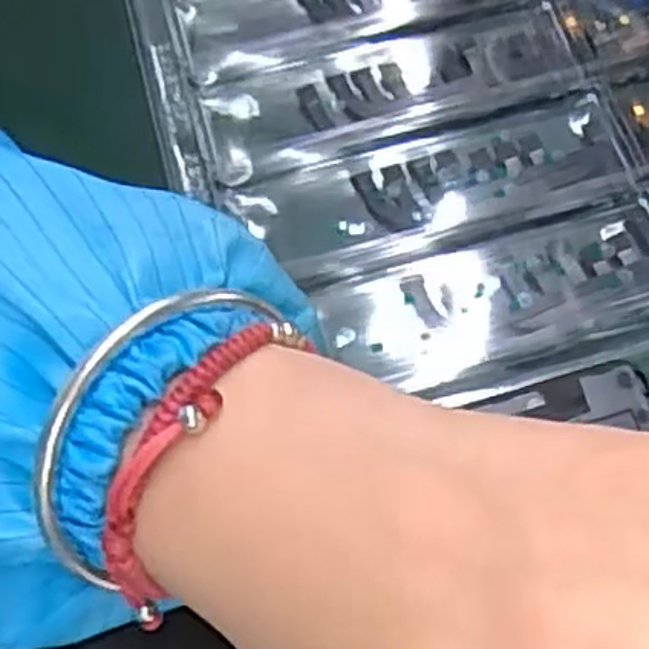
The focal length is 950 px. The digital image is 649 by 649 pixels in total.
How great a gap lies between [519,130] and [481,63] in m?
0.03

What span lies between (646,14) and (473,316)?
13.4cm

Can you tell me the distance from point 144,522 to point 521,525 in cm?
6.4

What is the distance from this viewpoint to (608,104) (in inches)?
11.70

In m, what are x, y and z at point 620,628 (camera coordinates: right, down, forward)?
(0.047, 0.048, 0.144)

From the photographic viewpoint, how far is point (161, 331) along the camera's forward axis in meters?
0.18

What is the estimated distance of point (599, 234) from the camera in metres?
0.28

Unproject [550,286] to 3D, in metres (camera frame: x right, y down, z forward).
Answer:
(0.066, -0.011, 0.269)

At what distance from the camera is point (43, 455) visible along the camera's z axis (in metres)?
0.18

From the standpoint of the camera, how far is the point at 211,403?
16.8 cm

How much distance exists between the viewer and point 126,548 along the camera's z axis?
0.17m

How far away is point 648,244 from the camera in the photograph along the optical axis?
0.27 metres

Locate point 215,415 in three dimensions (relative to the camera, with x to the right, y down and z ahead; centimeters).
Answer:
(-1.8, 1.6, 16.8)

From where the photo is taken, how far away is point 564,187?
0.28 m

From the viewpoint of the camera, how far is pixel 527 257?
0.27 m
